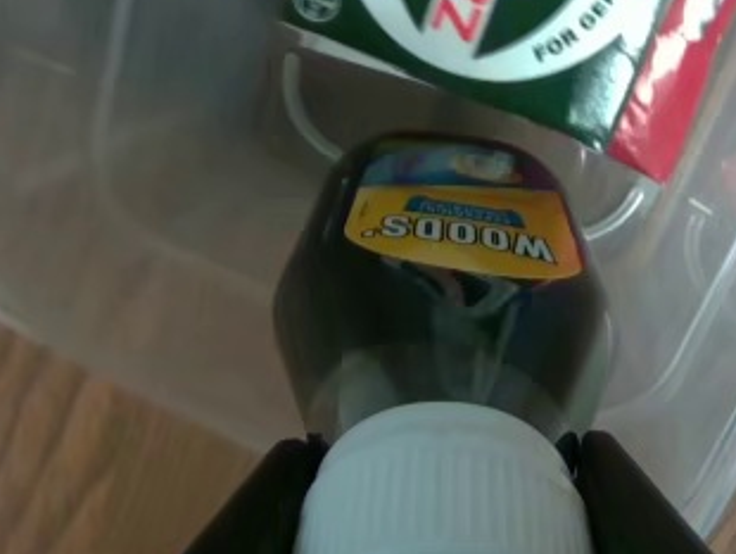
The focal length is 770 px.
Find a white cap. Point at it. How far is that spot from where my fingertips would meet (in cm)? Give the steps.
Where the fingertips would meet: at (416, 477), depth ≈ 9.5 cm
White cap: at (447, 536), depth ≈ 6.8 cm
Ahead = object depth - fingertip depth = 6.8 - 9.5 = -2.7 cm
Right of the fingertips ≈ 0.3 cm
Down from the fingertips ≈ -0.5 cm
Total distance = √(ahead² + right² + down²) = √((-2.7)² + 0.3² + (-0.5)²) = 2.8 cm
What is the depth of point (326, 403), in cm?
9.4
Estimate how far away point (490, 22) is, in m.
0.14
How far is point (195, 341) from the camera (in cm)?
23.9
